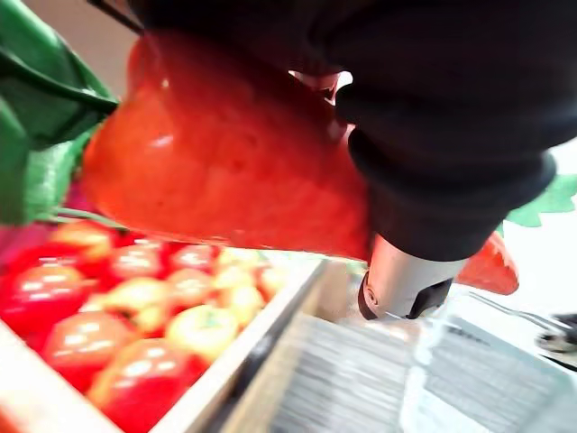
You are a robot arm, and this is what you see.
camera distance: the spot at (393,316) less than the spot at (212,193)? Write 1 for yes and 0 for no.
0

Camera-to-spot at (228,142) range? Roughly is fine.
It's 8 cm away.

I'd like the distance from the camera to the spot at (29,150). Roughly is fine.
Estimated at 8 cm.

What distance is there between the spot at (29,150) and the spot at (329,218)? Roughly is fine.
~9 cm

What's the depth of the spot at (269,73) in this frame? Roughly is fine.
Depth: 8 cm.

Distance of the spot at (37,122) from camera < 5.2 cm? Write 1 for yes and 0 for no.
0

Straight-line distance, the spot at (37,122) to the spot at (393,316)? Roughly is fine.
About 14 cm apart.

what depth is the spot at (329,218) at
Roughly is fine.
Depth: 10 cm.

